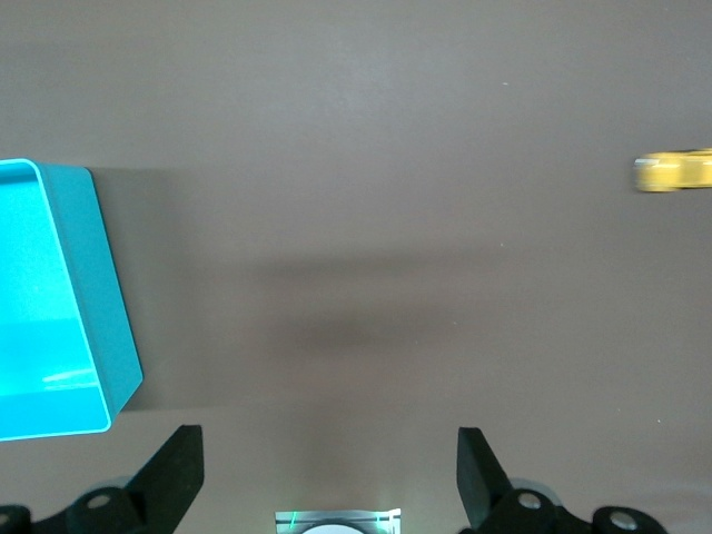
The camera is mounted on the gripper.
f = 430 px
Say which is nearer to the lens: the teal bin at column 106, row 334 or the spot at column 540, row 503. the spot at column 540, row 503
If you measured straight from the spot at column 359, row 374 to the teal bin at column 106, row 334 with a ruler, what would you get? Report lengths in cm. 32.9 centimeters
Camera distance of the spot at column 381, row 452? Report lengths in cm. 64.3 centimeters
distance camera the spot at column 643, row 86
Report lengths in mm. 505 millimeters
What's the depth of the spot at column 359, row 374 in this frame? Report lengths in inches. 23.9 inches
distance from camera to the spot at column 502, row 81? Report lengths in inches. 19.8 inches
